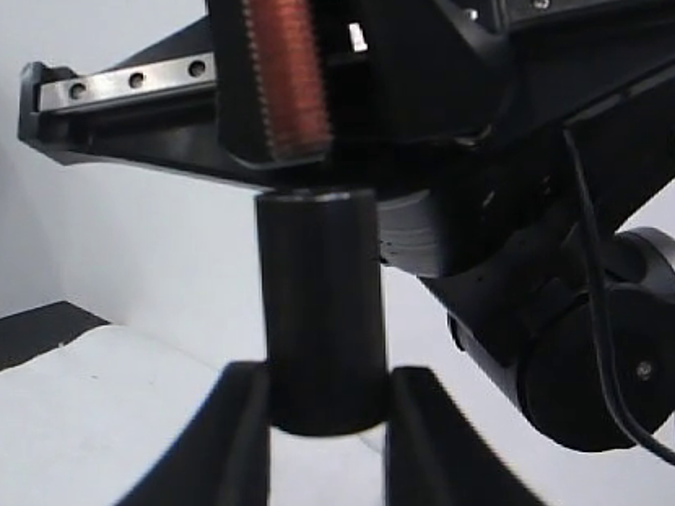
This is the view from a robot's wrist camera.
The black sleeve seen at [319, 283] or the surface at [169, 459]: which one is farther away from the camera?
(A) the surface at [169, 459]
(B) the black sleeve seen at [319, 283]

(B) the black sleeve seen at [319, 283]

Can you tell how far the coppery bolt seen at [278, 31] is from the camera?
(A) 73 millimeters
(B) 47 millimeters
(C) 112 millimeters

(C) 112 millimeters

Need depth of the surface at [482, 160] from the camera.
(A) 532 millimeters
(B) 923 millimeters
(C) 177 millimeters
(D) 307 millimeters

(C) 177 millimeters

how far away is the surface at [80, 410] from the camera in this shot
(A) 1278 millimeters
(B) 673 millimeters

(B) 673 millimeters

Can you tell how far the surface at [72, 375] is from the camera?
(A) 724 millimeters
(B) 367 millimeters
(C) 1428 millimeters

(A) 724 millimeters

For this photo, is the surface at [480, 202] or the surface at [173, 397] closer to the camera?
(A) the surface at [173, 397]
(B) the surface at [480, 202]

(B) the surface at [480, 202]

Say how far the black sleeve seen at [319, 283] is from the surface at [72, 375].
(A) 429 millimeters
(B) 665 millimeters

(B) 665 millimeters

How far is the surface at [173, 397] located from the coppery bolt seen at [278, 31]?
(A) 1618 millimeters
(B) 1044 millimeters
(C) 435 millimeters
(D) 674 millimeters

(D) 674 millimeters

